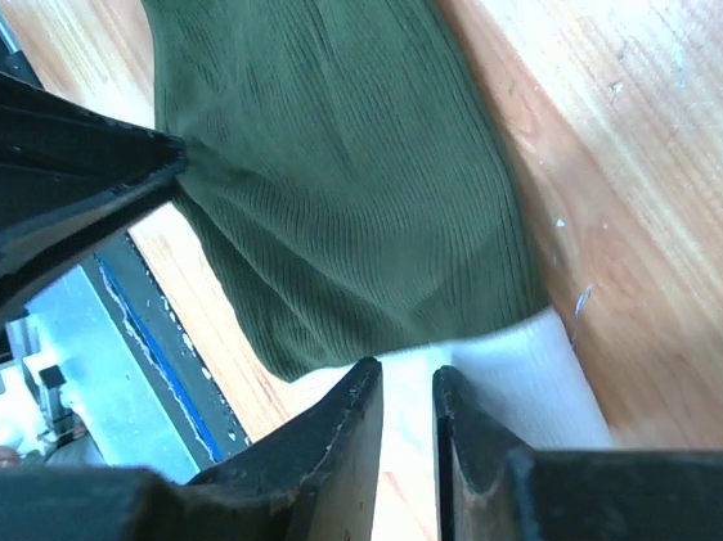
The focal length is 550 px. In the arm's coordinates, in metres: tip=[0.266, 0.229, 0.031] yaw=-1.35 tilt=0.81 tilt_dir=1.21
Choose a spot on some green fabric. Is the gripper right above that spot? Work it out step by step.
Green fabric: at (347, 204)
Where the gripper would land: (432, 355)
Gap right in the image ≈ -0.034 m
Gap up in the image ≈ 0.037 m
Image right, in the arm's axes = (cos(yaw), sin(yaw)) = (cos(-1.35), sin(-1.35)) = (0.219, -0.976)
Image up, in the arm's axes = (-sin(yaw), cos(yaw)) = (0.976, 0.219)
Move = gap right · image right + gap up · image up = -0.034 · (0.219, -0.976) + 0.037 · (0.976, 0.219) = (0.029, 0.041) m
Goal = tip + move = (0.266, 0.229) + (0.029, 0.041) = (0.295, 0.270) m
Distance to move = √(0.029² + 0.041²) = 0.050 m
Lined up (within 0.02 m)? 0.050 ≥ 0.02, so no
